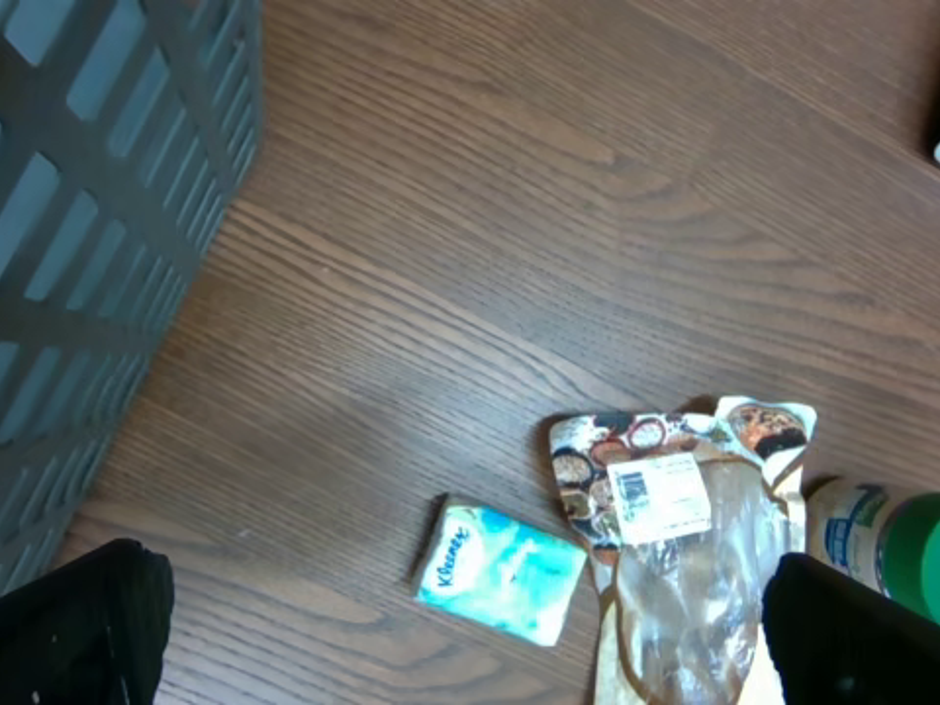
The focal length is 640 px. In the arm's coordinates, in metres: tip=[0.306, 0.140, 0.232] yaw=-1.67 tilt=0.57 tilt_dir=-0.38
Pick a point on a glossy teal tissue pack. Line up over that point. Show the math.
Glossy teal tissue pack: at (500, 568)
Spot straight below the gripper: (374, 457)
Error right in the image ≈ 0.061 m
Error up in the image ≈ -0.051 m
Image right, in the arm's axes = (cos(yaw), sin(yaw)) = (cos(-1.67), sin(-1.67)) = (-0.099, -0.995)
Image up, in the arm's axes = (-sin(yaw), cos(yaw)) = (0.995, -0.099)
Move = error right * image right + error up * image up = 0.061 * (-0.099, -0.995) + (-0.051) * (0.995, -0.099) = (-0.057, -0.056) m
Target = tip + move = (0.306, 0.140) + (-0.057, -0.056) = (0.249, 0.084) m
Length of the move = sqrt((-0.057)^2 + (-0.056)^2) = 0.080 m
Already lined up (within 0.02 m)? 0.080 >= 0.02, so no
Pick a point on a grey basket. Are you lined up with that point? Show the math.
Grey basket: at (42, 147)
Spot straight below the gripper: (374, 457)
Error right in the image ≈ -0.077 m
Error up in the image ≈ 0.076 m
Image right, in the arm's axes = (cos(yaw), sin(yaw)) = (cos(-1.67), sin(-1.67)) = (-0.099, -0.995)
Image up, in the arm's axes = (-sin(yaw), cos(yaw)) = (0.995, -0.099)
Move = error right * image right + error up * image up = -0.077 * (-0.099, -0.995) + 0.076 * (0.995, -0.099) = (0.083, 0.069) m
Target = tip + move = (0.306, 0.140) + (0.083, 0.069) = (0.389, 0.209) m
Length of the move = sqrt(0.083^2 + 0.069^2) = 0.108 m
Lined up (within 0.02 m)? 0.108 >= 0.02, so no
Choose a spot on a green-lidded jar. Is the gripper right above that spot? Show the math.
Green-lidded jar: at (935, 547)
Spot straight below the gripper: (374, 457)
Error right in the image ≈ 0.253 m
Error up in the image ≈ -0.034 m
Image right, in the arm's axes = (cos(yaw), sin(yaw)) = (cos(-1.67), sin(-1.67)) = (-0.099, -0.995)
Image up, in the arm's axes = (-sin(yaw), cos(yaw)) = (0.995, -0.099)
Move = error right * image right + error up * image up = 0.253 * (-0.099, -0.995) + (-0.034) * (0.995, -0.099) = (-0.059, -0.248) m
Target = tip + move = (0.306, 0.140) + (-0.059, -0.248) = (0.247, -0.108) m
Length of the move = sqrt((-0.059)^2 + (-0.248)^2) = 0.255 m
Lined up (within 0.02 m)? 0.255 >= 0.02, so no
